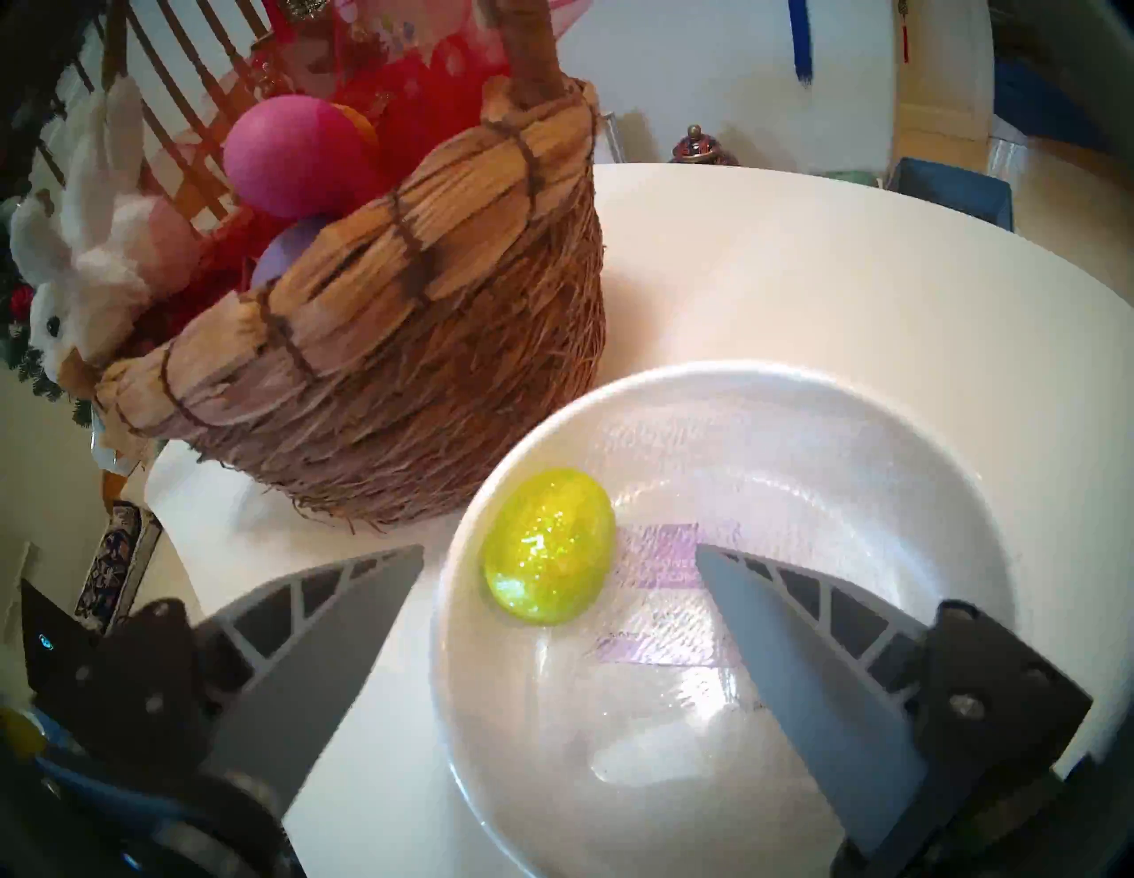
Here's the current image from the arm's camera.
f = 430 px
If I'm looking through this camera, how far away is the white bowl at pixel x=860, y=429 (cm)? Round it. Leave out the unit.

11

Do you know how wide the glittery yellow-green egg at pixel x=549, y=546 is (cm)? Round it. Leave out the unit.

3

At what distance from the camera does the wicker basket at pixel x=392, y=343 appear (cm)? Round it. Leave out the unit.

12

